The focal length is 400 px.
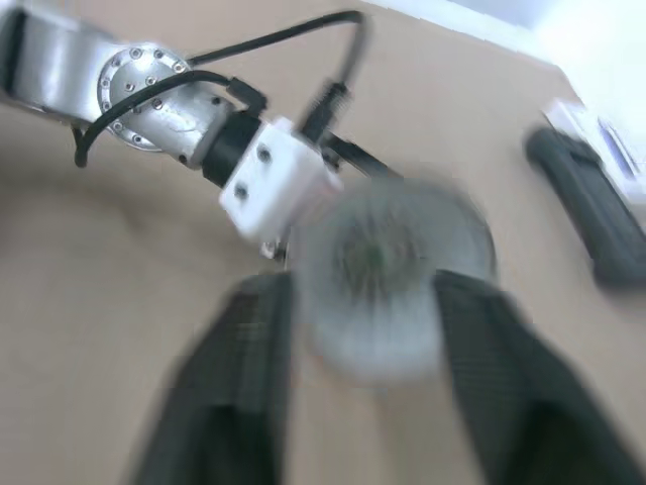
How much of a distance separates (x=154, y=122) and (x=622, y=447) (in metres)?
0.23

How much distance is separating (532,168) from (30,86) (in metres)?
0.50

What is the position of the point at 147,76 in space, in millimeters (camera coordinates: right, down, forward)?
(-97, -92, 218)

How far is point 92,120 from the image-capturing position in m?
0.23

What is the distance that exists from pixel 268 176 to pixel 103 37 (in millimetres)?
137

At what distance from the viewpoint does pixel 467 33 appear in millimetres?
659

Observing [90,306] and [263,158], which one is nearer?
[263,158]

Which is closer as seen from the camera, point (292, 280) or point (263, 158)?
point (292, 280)

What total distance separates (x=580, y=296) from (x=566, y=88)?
44.7 centimetres

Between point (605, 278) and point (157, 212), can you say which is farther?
point (605, 278)

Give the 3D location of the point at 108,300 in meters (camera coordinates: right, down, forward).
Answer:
(-0.132, 0.035, 0.241)

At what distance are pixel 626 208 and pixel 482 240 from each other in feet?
1.46

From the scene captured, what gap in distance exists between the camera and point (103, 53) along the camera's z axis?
0.714 ft

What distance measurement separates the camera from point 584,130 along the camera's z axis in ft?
1.81

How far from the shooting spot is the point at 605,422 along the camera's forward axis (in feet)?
0.20

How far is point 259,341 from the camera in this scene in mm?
66

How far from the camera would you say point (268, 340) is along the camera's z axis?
0.07 meters

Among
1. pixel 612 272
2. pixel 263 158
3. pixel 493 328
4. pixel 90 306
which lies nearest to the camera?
pixel 493 328

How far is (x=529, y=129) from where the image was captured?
539mm

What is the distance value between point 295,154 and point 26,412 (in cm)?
18.8

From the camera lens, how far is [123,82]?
217 mm

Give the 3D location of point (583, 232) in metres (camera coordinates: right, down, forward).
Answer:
(0.291, -0.012, 0.443)

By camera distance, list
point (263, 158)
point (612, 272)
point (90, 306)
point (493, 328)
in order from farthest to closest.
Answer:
point (612, 272)
point (90, 306)
point (263, 158)
point (493, 328)
